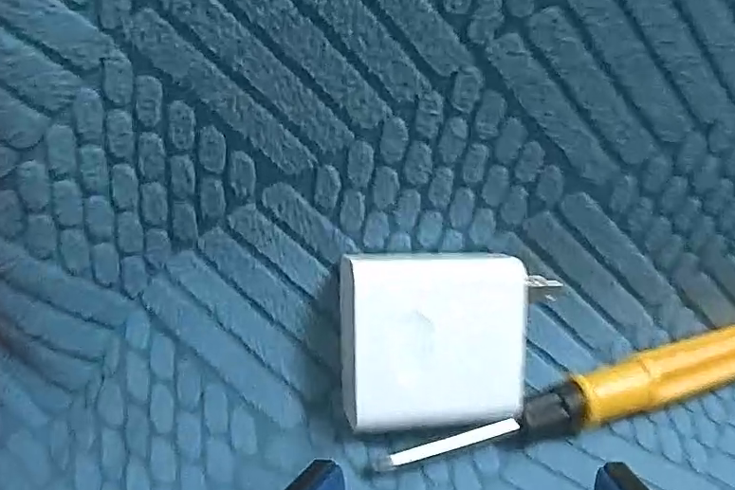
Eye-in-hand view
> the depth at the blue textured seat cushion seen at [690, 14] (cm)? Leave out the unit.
17.4
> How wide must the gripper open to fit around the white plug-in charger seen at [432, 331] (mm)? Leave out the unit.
56
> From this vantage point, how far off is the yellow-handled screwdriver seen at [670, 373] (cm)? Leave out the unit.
24.8
